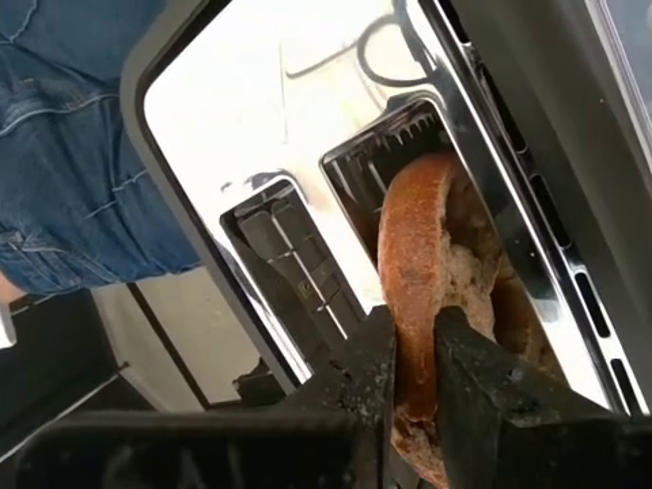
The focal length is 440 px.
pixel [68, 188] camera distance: 47 centimeters.
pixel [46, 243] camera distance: 48 centimeters.
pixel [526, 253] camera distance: 11 centimeters.
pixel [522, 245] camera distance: 11 centimeters.
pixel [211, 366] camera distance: 150 centimeters.
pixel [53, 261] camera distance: 50 centimeters.
